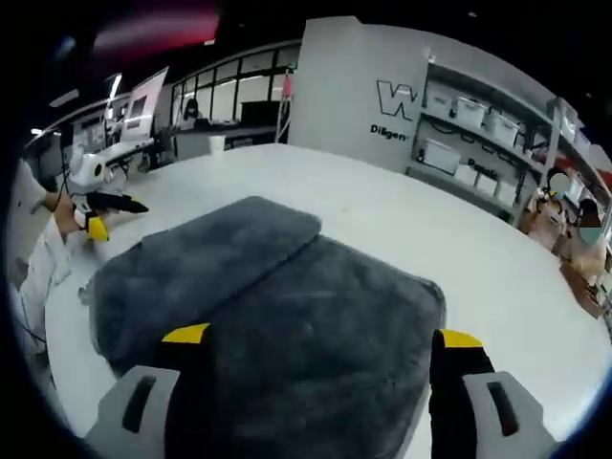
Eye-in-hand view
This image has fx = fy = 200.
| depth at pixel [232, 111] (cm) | 359.9 |
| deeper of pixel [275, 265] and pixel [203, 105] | pixel [203, 105] |
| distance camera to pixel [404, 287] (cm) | 24.3 |
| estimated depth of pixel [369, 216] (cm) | 41.6 |
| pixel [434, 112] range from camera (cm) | 136.5 |
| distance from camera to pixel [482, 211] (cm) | 68.8 |
